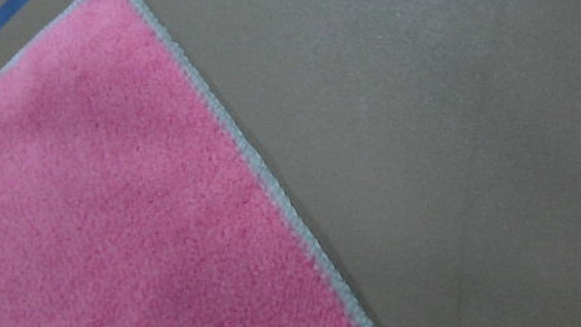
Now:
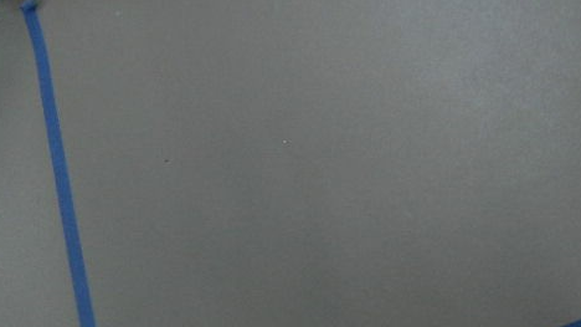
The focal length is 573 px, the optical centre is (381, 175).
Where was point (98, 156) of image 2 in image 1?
out of view
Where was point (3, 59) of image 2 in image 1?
out of view
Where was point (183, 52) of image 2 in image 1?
out of view
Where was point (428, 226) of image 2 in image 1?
out of view
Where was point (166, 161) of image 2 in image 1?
out of view
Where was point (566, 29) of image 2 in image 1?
out of view
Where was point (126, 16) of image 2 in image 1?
out of view
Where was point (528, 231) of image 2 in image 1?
out of view
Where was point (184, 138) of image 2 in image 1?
out of view
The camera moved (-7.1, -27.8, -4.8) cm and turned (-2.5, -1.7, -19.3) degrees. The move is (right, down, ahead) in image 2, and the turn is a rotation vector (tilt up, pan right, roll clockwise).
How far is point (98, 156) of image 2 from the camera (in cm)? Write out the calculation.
Same point in image 1: out of view, so can't triangulate
Estimated depth ≈ 38.0 cm
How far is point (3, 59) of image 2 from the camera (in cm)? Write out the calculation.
Same point in image 1: out of view, so can't triangulate
Estimated depth ≈ 42.2 cm
